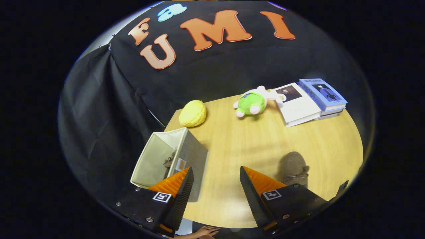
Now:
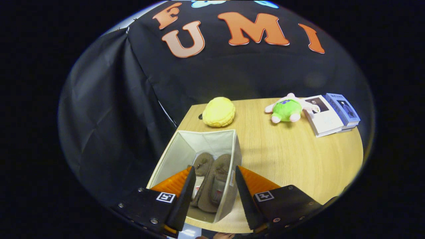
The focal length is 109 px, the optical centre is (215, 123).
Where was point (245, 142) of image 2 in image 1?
[213, 138]
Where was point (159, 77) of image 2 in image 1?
[145, 89]
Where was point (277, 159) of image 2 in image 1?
[240, 151]
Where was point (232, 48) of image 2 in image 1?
[198, 53]
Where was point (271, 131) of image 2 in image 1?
[237, 126]
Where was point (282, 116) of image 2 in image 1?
[244, 110]
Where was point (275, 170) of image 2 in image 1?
[237, 164]
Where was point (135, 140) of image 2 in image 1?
[133, 145]
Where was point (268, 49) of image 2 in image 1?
[232, 48]
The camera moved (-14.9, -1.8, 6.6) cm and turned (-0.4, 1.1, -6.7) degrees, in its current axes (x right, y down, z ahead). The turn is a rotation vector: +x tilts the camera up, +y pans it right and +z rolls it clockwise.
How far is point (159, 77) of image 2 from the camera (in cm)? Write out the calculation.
Same point in image 1: (145, 89)
Lens distortion: too large to triangulate
Estimated depth ≈ 70.3 cm
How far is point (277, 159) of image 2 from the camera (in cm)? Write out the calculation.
Same point in image 1: (240, 151)
Lens distortion: too large to triangulate
Estimated depth ≈ 32.7 cm
